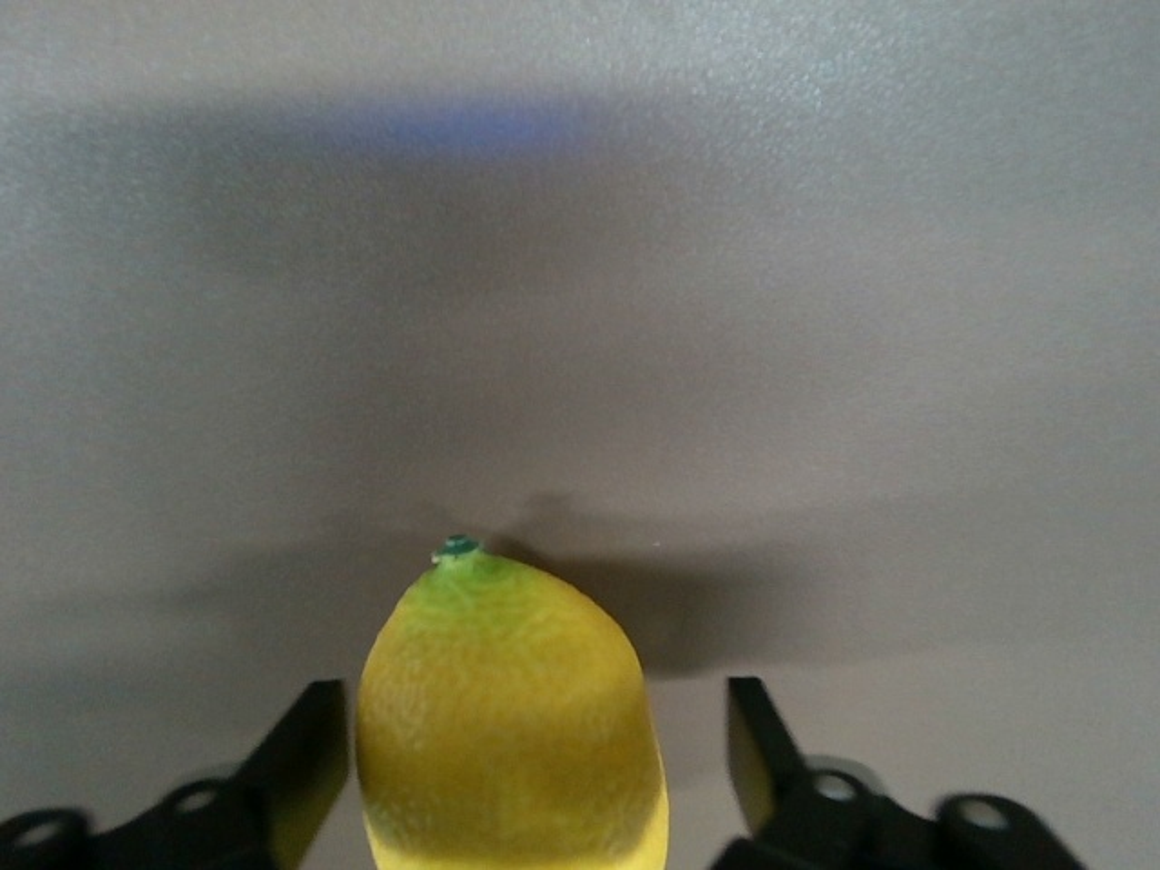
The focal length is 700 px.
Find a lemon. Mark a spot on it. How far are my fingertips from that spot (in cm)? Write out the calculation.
Where the fingertips would meet: pixel (538, 693), depth ≈ 16.4 cm
Lemon: pixel (510, 753), depth ≈ 12.1 cm
Forward = object depth − fingertip depth = 12.1 − 16.4 = -4.3 cm
Right of the fingertips ≈ -0.2 cm
Down from the fingertips ≈ -0.5 cm
Straight-line distance = √(forward² + right² + down²) = √((-4.3)² + (-0.2)² + (-0.5)²) = 4.3 cm
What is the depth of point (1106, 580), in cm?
16.6
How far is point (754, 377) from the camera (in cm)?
14.6
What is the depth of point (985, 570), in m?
0.165
